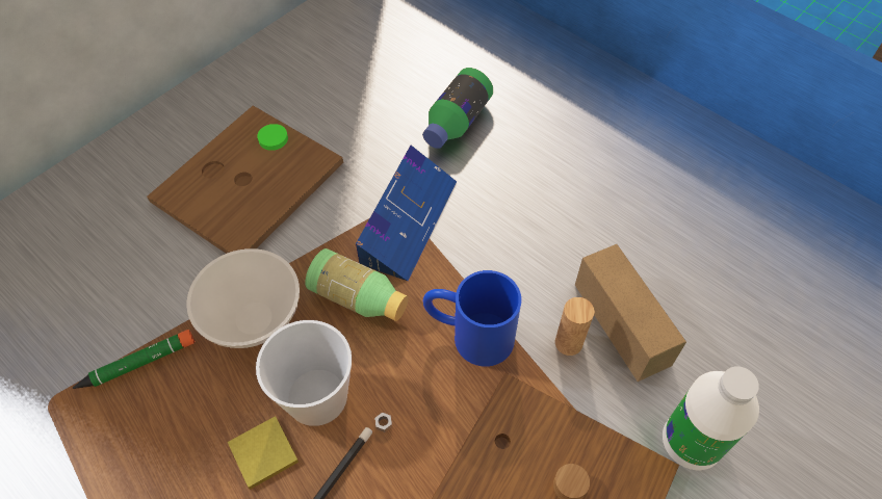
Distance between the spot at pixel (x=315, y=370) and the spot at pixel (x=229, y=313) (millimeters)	122 millimeters
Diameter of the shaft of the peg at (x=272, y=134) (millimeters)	38 millimeters
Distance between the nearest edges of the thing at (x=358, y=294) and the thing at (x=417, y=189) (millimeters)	14 millimeters
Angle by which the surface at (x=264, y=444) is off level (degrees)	0 deg
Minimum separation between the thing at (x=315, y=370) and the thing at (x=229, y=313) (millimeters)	22 millimeters
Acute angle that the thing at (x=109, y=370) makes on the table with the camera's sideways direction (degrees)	28 deg
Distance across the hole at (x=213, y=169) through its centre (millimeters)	28 millimeters
